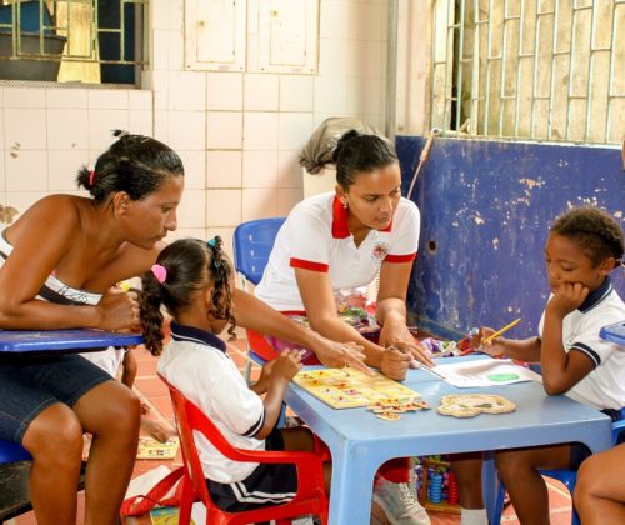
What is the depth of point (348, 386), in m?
2.42
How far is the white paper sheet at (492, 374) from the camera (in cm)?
262.7
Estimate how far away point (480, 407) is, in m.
2.27
